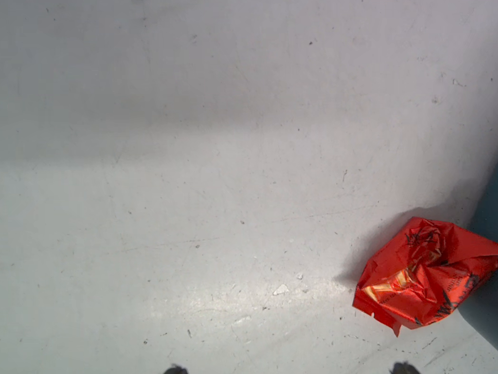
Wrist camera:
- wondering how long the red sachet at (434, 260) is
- 7.4 cm
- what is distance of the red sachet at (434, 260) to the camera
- 18.7 cm
